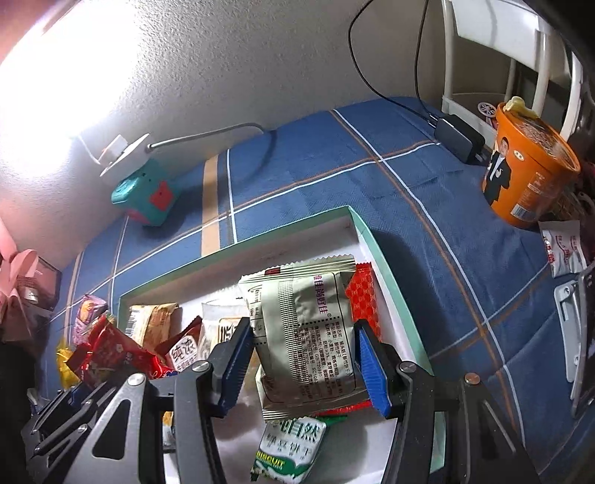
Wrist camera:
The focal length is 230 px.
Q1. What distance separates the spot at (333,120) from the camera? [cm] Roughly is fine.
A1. 32 cm.

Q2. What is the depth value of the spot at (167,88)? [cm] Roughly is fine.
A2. 22 cm.

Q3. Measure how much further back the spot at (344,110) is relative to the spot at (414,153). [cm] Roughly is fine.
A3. 8 cm.

